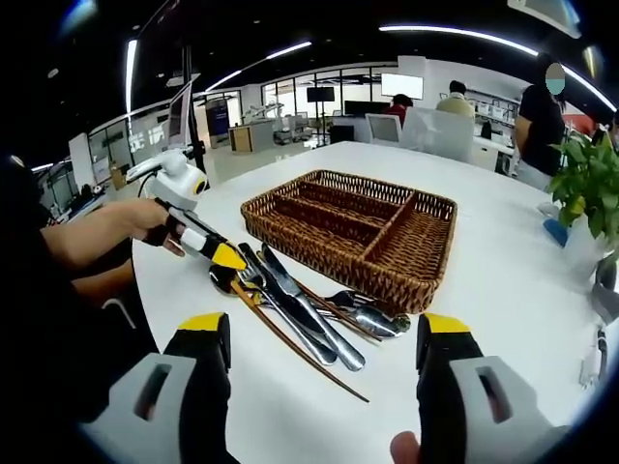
Question: What's the distance to the spot at pixel (206, 103) from the camera position? Answer in a sentence.
Answer: From where the picture was taken, the spot at pixel (206, 103) is about 179.4 inches away.

Question: How far does the camera sit from the spot at pixel (203, 89)? Answer in a sentence.
Answer: The depth at the spot at pixel (203, 89) is 176.0 inches.

Question: Report the point-to-point distance between the spot at pixel (238, 270) and the spot at pixel (390, 346). Reply in plain English.
Answer: Straight-line distance, the spot at pixel (238, 270) to the spot at pixel (390, 346): 8.4 inches.

Question: How far away from the viewer does the spot at pixel (238, 270) sit? Answer in a sentence.
Answer: The depth at the spot at pixel (238, 270) is 10.2 inches.

Question: Taking depth into account, what's the distance between the spot at pixel (331, 290) and the spot at pixel (367, 189)? Answer in a sentence.
Answer: Measured in 3D, the distance from the spot at pixel (331, 290) to the spot at pixel (367, 189) is 11.1 inches.

Question: Depth of the spot at pixel (395, 308) from the viewer? Answer in a sentence.
Answer: The depth at the spot at pixel (395, 308) is 8.6 inches.

Question: Distance to the spot at pixel (331, 290) exceeds distance to the spot at pixel (390, 346) by how much? Answer in a sentence.
Answer: The depth of the spot at pixel (331, 290) exceeds that of the spot at pixel (390, 346) by 3.1 inches.

